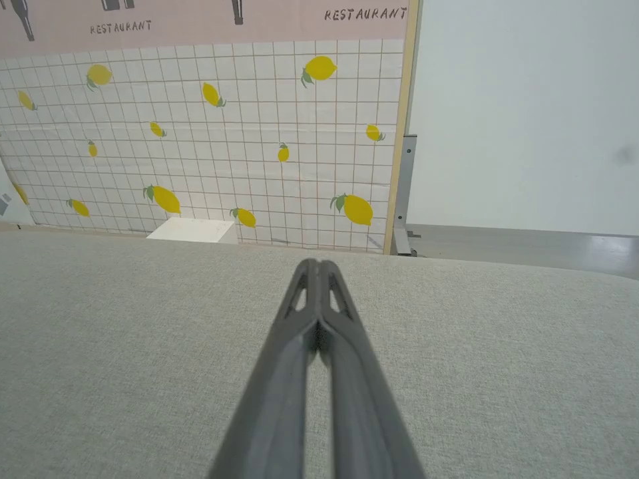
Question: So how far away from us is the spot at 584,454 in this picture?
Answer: ~21.2 cm.

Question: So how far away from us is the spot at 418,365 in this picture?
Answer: ~27.2 cm.

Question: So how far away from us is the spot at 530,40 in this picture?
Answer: ~83.4 cm.

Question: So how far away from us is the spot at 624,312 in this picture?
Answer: ~34.3 cm.

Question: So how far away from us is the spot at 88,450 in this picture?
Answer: ~21.1 cm.

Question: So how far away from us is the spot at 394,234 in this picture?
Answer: ~101.3 cm.

